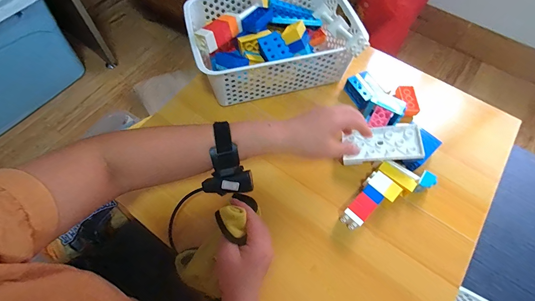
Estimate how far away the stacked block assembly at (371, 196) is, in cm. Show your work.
Endpoints: (347, 227), (408, 169)
Real size: about 14.0 cm
Size in pixels = sqrt((408 - 347)^2 + (227 - 169)^2) = 84 px
Focal length: about 280 px
Depth = focal length * real size / size in pixels = 280 * 14.0 / 84 = 46.7 cm
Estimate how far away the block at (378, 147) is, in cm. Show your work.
Endpoints: (341, 157), (424, 151)
Real size: about 14.5 cm
Size in pixels = sqrt((424 - 341)^2 + (157 - 151)^2) = 83 px
Depth = focal length * real size / size in pixels = 280 * 14.5 / 83 = 48.9 cm
